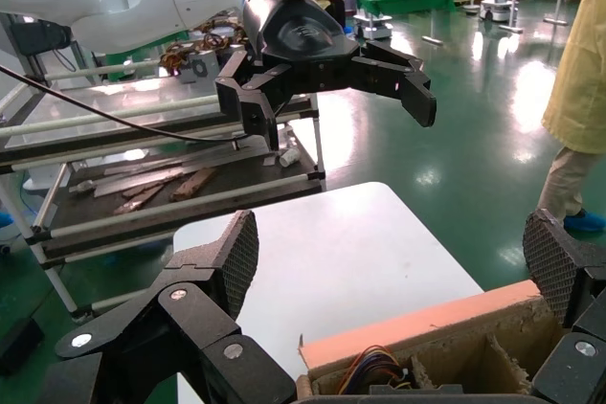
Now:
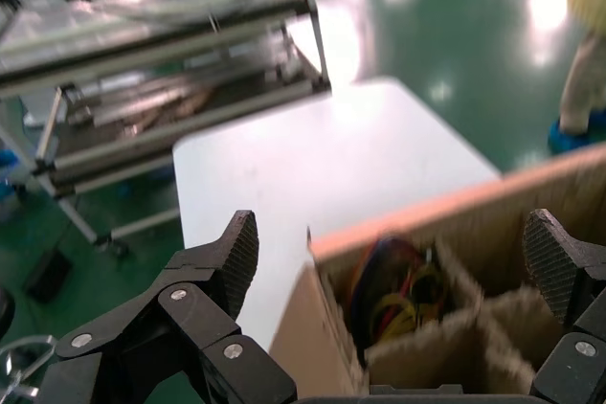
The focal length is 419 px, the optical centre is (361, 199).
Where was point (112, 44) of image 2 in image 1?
[128, 128]
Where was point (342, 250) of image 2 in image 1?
[331, 360]
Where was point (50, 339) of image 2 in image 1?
out of view
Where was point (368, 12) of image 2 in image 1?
[364, 108]
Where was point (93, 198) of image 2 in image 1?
[76, 267]
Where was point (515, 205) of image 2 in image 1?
[481, 329]
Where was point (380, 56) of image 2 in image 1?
[373, 149]
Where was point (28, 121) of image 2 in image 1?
[27, 184]
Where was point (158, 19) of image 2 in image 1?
[173, 107]
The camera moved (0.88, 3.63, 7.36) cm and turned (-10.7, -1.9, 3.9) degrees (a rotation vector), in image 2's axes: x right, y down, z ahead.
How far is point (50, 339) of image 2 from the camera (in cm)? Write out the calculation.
Match in image 1: out of view, so can't triangulate
Depth: about 145.6 cm
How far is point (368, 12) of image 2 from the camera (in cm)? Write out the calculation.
Match in image 1: (364, 108)
Lens distortion: small
Corrected for the turn = (364, 108) rotated by (10.7, 1.9, -3.9) degrees = (369, 21)
Parallax in y = 21 - 12 = 9 px, too small to triangulate
Depth: about 316.1 cm
